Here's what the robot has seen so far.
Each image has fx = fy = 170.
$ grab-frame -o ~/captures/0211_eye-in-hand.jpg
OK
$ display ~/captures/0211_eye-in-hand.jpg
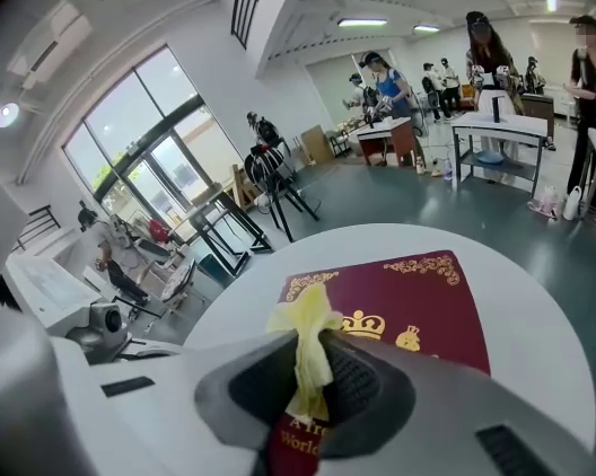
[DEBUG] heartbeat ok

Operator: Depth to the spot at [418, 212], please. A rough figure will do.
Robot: 4 feet
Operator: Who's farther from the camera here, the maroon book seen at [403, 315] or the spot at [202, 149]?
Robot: The spot at [202, 149]
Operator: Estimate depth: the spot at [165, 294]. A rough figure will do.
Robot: 4 feet
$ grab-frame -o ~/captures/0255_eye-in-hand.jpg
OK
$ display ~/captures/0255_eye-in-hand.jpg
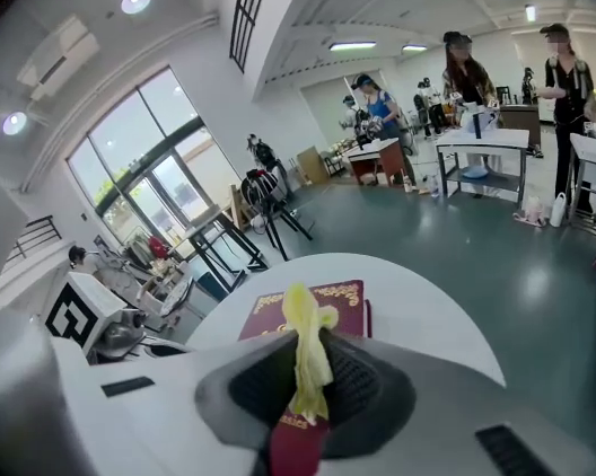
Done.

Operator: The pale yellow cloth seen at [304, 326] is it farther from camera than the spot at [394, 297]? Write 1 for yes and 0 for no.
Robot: 0
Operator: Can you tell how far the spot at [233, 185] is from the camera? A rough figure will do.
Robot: 11 feet
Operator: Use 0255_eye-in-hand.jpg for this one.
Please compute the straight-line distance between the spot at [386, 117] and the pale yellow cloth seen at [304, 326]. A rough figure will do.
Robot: 9 feet
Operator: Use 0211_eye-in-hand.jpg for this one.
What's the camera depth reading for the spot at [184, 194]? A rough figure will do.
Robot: 12 feet
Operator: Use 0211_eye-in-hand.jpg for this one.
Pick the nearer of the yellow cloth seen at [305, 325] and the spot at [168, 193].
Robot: The yellow cloth seen at [305, 325]
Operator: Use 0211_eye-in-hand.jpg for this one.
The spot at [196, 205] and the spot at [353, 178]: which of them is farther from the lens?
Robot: The spot at [353, 178]
